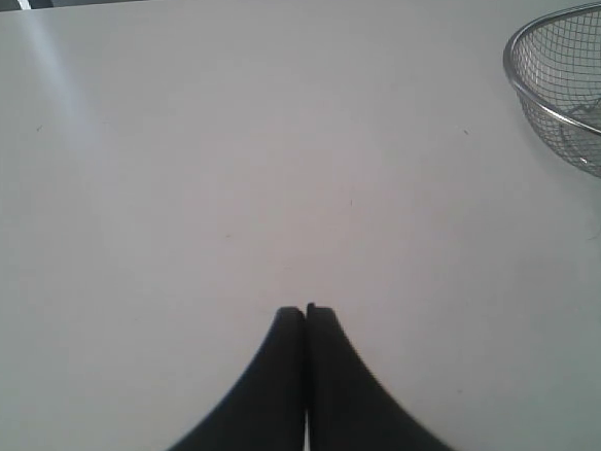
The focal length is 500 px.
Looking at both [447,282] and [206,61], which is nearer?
[447,282]

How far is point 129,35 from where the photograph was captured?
0.57m

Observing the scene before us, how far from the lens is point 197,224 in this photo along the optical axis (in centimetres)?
33.5

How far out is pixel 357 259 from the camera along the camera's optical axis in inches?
11.96

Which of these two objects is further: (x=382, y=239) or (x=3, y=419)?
(x=382, y=239)

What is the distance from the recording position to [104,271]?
1.015 ft

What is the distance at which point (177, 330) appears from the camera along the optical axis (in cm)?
27.4

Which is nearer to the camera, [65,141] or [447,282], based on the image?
[447,282]

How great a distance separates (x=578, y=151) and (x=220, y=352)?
286mm

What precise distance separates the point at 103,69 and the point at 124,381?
369 mm

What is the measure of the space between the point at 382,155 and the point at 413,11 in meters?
0.28

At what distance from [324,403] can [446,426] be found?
0.568 ft

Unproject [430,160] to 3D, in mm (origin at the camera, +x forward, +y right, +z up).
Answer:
(372, 96, 48)

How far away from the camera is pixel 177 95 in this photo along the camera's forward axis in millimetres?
467

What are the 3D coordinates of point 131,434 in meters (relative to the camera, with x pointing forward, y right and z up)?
(0.235, -0.077, -0.094)

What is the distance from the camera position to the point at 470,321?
0.879ft

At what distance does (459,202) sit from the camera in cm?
33.6

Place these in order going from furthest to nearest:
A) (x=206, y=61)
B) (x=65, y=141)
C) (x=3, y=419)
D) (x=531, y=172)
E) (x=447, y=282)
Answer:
(x=206, y=61) > (x=65, y=141) > (x=531, y=172) > (x=447, y=282) > (x=3, y=419)

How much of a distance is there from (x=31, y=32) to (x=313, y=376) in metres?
0.66

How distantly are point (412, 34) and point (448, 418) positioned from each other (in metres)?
0.42

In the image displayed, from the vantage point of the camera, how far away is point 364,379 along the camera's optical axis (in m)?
0.09

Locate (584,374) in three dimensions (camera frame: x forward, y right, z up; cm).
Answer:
(24.3, 13.3, -6.9)

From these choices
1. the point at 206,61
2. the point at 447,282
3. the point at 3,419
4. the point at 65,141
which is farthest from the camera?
the point at 206,61
